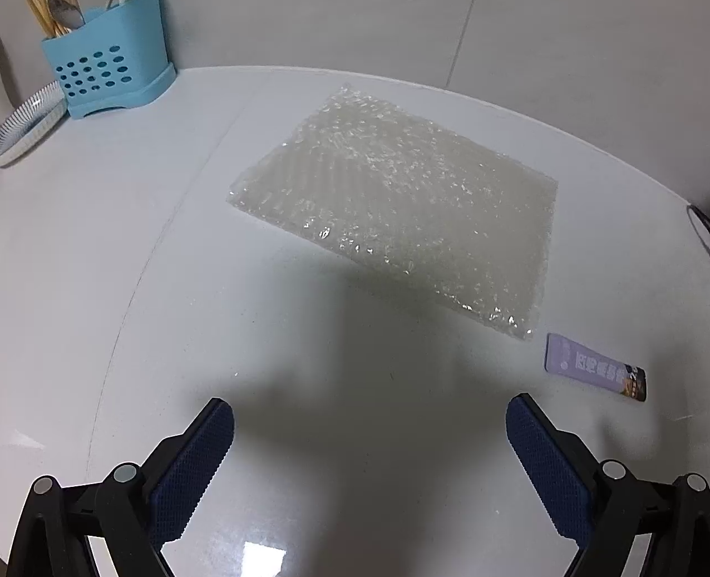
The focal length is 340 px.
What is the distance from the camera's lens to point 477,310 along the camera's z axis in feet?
0.672

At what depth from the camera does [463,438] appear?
170mm

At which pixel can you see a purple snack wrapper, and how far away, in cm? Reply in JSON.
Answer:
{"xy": [595, 367], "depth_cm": 18.7}

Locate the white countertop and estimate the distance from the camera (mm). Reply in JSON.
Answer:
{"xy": [94, 289], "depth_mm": 193}

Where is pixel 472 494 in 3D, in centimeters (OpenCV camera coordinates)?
(6.4, 11.2, 15.5)

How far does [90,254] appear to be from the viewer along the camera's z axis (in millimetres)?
206

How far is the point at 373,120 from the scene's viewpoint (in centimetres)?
27.8

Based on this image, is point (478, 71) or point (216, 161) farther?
point (478, 71)

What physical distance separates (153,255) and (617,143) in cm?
49.5

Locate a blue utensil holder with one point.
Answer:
(108, 72)

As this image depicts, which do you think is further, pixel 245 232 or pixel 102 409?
pixel 245 232

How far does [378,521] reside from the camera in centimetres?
14.7

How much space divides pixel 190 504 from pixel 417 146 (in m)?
0.282

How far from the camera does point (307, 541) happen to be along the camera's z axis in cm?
14.0

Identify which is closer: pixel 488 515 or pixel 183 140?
pixel 488 515

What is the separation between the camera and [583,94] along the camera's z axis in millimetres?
269

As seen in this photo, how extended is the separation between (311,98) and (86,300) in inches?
10.40

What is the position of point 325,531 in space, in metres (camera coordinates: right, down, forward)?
(-0.016, 0.124, 0.143)

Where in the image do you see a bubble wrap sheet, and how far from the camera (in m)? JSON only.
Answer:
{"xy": [400, 211], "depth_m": 0.234}

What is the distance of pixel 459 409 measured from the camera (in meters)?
0.177
